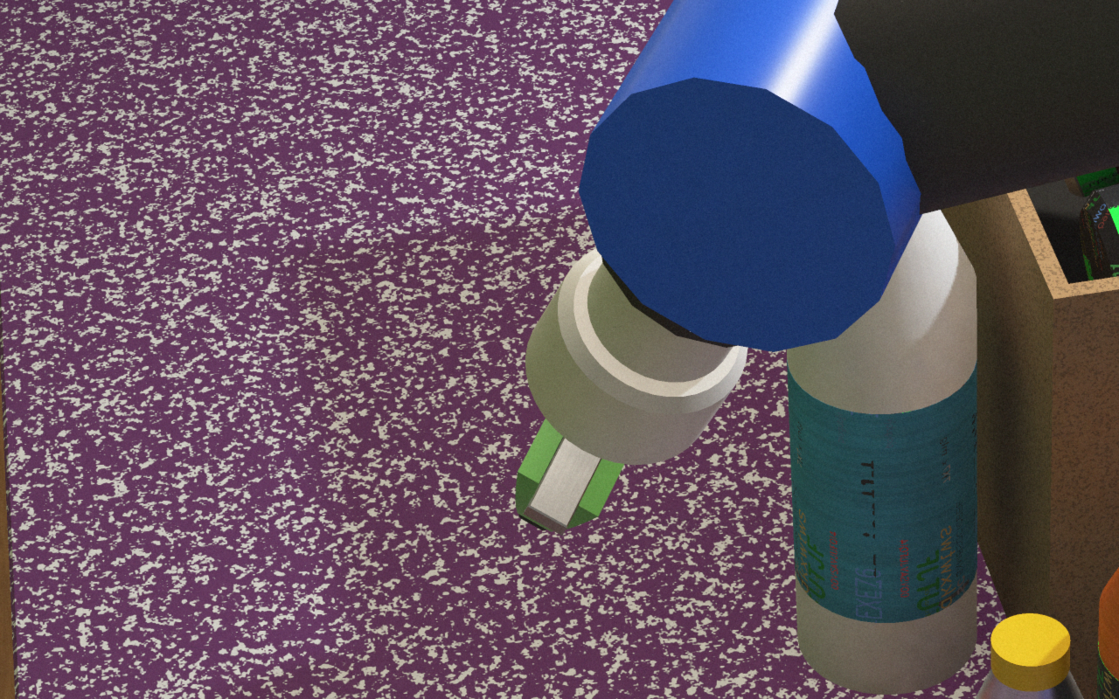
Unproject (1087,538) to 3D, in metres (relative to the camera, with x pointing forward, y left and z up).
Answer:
(1.577, -0.209, -0.075)

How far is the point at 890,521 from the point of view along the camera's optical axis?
1598mm

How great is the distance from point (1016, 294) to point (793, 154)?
488 millimetres

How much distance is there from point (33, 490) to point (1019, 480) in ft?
1.52

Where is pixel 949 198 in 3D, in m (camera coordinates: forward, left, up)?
(1.126, -0.111, 0.043)

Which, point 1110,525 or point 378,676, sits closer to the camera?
point 1110,525

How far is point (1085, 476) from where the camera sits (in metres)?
1.56

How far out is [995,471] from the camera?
166.5cm

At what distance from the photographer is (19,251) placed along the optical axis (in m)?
1.95

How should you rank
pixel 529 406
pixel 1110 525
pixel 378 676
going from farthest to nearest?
pixel 529 406 > pixel 378 676 > pixel 1110 525

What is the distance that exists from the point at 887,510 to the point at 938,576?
0.151 ft

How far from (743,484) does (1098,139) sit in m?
0.69

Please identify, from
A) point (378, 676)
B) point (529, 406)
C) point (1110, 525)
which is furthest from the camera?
point (529, 406)

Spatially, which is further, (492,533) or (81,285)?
(81,285)

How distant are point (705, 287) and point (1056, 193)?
2.035 feet

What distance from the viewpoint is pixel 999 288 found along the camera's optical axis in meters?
1.60

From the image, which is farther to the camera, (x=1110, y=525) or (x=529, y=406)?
(x=529, y=406)

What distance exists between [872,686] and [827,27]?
59.2 centimetres

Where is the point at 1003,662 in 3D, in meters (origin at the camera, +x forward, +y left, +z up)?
(1.505, -0.168, -0.119)

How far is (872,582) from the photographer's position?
1619mm

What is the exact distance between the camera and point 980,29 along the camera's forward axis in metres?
1.09

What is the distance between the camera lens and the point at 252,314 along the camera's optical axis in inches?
74.54

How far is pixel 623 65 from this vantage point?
2.04 meters
